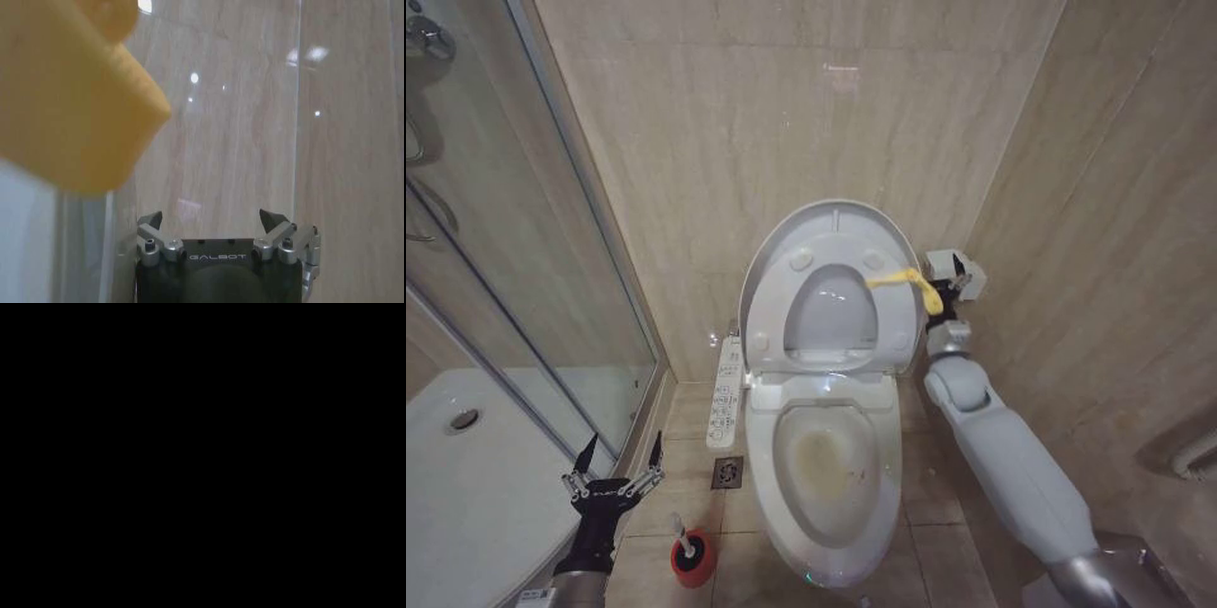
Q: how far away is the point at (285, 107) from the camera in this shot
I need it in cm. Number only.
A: 57.1
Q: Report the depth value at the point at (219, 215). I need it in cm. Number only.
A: 51.8
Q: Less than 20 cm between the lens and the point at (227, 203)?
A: No.
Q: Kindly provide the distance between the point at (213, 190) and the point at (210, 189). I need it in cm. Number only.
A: 0.9
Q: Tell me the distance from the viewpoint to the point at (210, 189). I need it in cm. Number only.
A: 52.6
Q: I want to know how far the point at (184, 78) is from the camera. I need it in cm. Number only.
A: 55.5
